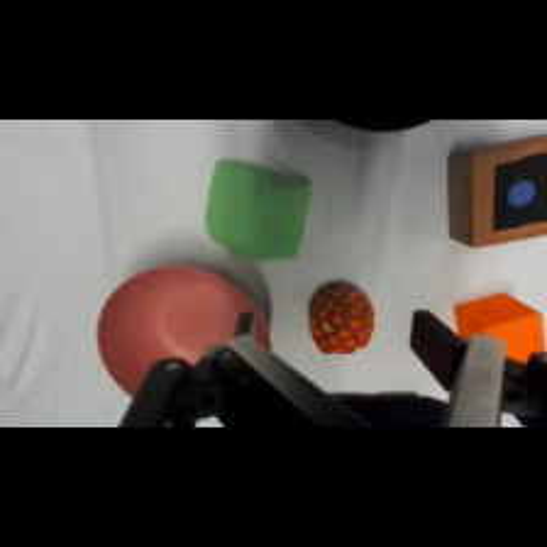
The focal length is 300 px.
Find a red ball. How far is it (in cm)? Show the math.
Location: (340, 318)
Edge pixels: (340, 282), (340, 352)
Span in pixels = 352 - 282 = 70 px
True span: about 7.6 cm
Distance = focal length * true span / span in pixels = 300 * 7.6 / 70 = 32.6 cm
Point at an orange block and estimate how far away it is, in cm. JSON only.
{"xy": [501, 326], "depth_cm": 29.7}
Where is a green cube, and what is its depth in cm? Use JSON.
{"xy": [255, 208], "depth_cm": 26.9}
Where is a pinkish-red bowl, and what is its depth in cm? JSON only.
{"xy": [174, 328], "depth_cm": 35.9}
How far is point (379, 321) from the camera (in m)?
0.351
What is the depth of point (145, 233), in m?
0.325
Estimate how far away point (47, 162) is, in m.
0.303
